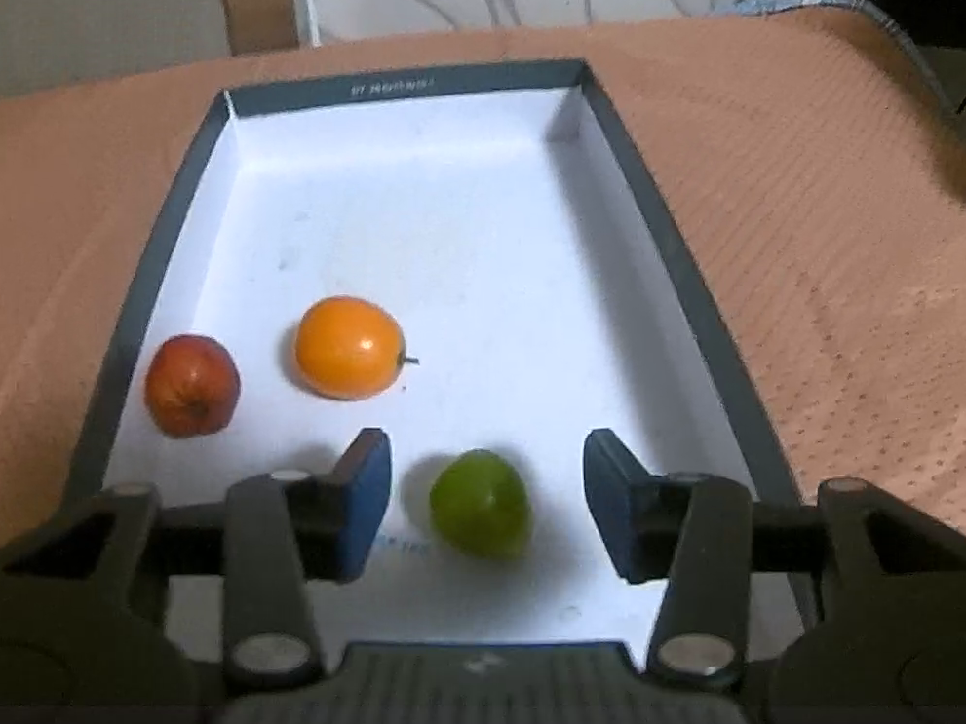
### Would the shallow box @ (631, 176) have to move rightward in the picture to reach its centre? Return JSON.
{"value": "no"}

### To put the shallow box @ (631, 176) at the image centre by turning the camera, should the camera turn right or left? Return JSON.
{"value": "right"}

